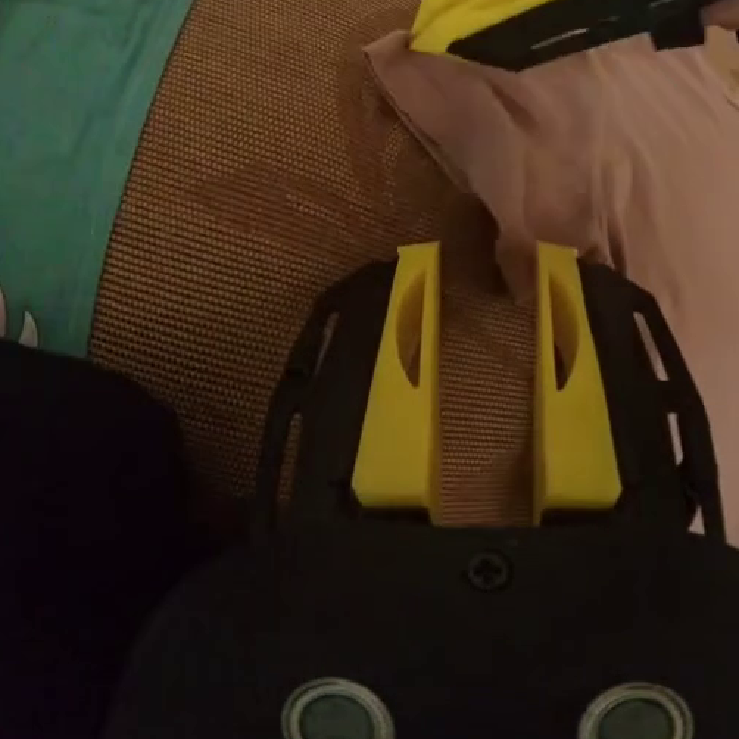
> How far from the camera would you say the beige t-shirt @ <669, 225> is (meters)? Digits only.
0.296
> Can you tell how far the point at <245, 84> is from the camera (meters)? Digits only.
0.208
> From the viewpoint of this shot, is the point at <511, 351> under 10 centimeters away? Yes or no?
no
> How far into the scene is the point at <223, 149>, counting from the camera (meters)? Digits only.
0.211
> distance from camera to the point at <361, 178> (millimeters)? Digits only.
233
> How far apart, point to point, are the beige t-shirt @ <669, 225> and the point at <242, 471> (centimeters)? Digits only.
39.5
